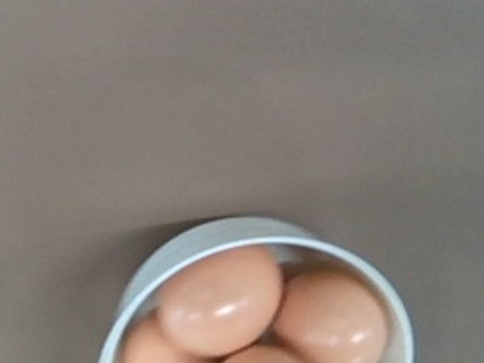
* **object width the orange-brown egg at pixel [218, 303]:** 1.9 inches
